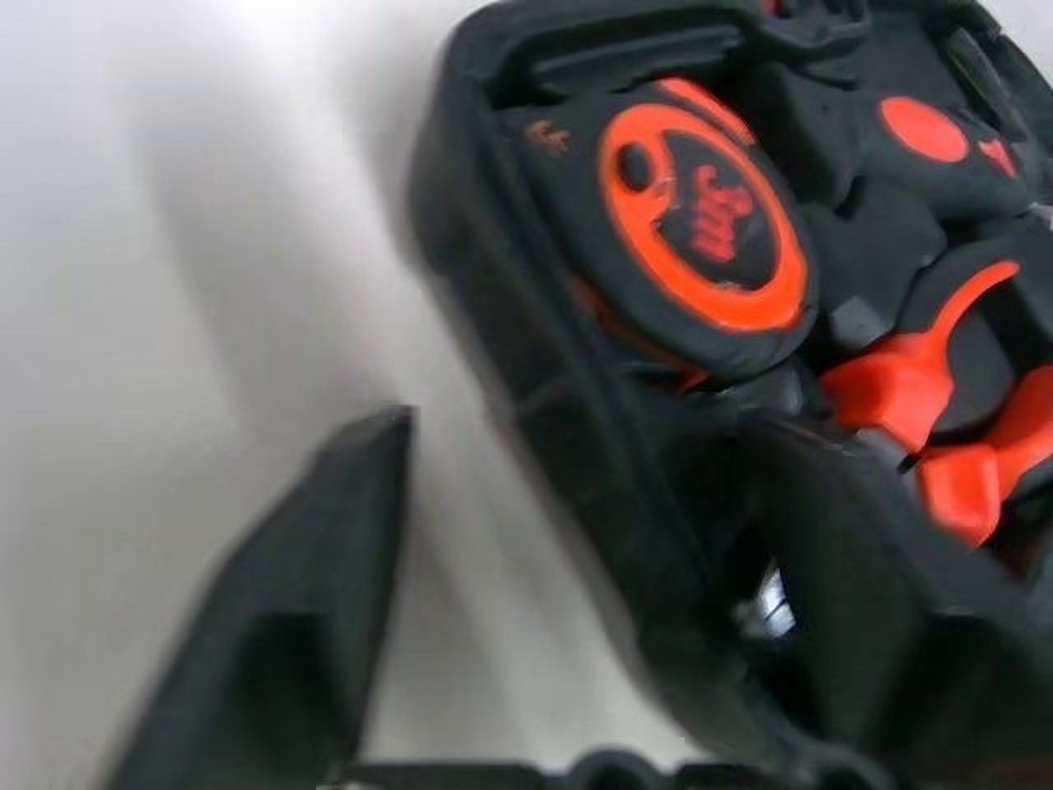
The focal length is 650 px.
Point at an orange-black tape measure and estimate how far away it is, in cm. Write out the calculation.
Pixel: (670, 213)
Edge pixels: (610, 94), (756, 372)
Apparent size = √((756 - 610)² + (372 - 94)²) = 314 px
Real size ≈ 5.4 cm
Distance = focal length · real size / apparent size = 650 · 5.4 / 314 = 11.2 cm
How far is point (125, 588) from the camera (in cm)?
7.9
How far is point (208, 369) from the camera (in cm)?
9.3
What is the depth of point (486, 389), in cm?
11.0
